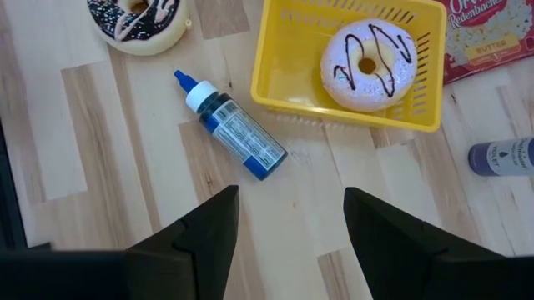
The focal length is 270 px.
<question>If this photo were mirrored by mistake, on which side of the white doughnut would the blue bottle at x=231, y=125 appear, left or right?</question>
<answer>right</answer>
<question>Would pushing the white doughnut toward the gripper mean moving it rightward in the camera's view?</question>
<answer>no</answer>
<question>If y coordinates were measured upward from the bottom edge of the photo, which of the white doughnut or the blue bottle at x=231, y=125 would have the larger y?</question>
<answer>the white doughnut</answer>
